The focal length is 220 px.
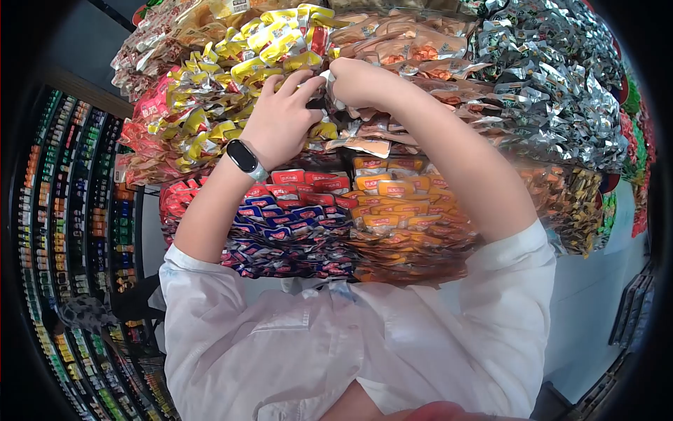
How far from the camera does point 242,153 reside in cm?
21.8

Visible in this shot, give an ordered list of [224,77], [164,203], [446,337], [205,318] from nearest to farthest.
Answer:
[446,337] → [205,318] → [224,77] → [164,203]

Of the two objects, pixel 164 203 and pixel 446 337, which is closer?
pixel 446 337

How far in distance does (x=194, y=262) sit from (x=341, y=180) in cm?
31.1

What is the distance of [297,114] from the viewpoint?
9.43 inches

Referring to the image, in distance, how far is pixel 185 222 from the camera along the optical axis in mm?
242

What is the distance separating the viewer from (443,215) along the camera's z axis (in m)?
0.394

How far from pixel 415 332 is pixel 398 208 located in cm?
24.7

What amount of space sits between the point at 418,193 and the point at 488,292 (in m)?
0.262

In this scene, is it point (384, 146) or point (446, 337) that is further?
point (384, 146)

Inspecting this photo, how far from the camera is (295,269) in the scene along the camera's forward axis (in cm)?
47.3

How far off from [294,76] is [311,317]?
32.0cm

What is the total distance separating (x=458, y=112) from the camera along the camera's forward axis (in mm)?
256

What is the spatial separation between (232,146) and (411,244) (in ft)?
1.237

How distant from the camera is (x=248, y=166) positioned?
221mm

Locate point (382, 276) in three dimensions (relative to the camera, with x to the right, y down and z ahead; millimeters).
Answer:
(101, 134, 440)

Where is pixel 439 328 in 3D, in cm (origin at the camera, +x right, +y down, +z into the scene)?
(11.9, 13.0, 19.9)

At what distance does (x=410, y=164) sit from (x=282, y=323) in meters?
0.354

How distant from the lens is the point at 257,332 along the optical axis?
0.734 ft

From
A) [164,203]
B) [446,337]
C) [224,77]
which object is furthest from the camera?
[164,203]

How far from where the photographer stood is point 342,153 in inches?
15.80

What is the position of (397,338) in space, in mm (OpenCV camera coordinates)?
(71, 140, 207)
